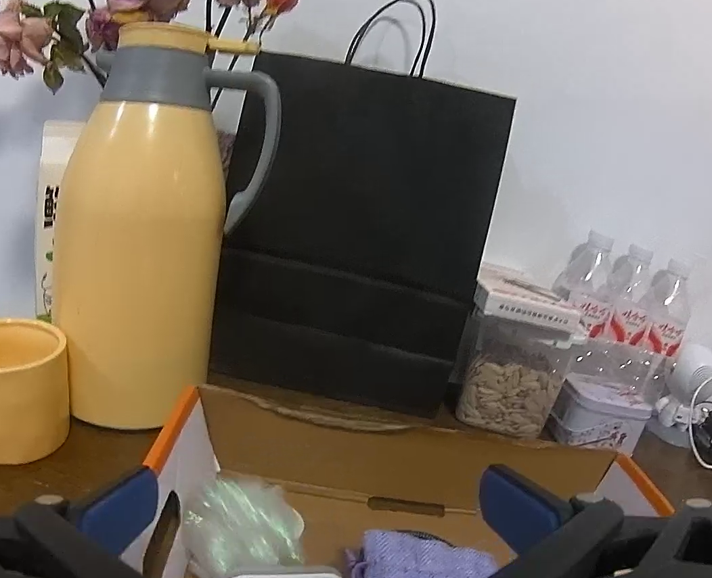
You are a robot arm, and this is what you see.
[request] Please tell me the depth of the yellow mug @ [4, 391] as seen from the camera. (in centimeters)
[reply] 26.7
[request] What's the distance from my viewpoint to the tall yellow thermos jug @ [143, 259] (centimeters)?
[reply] 33.9
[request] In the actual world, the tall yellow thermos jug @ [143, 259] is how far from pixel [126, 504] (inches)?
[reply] 10.2
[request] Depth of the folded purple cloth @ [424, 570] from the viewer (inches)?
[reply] 9.4
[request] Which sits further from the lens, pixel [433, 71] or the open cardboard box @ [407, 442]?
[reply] pixel [433, 71]
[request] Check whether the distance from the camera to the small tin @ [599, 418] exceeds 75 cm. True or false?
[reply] False
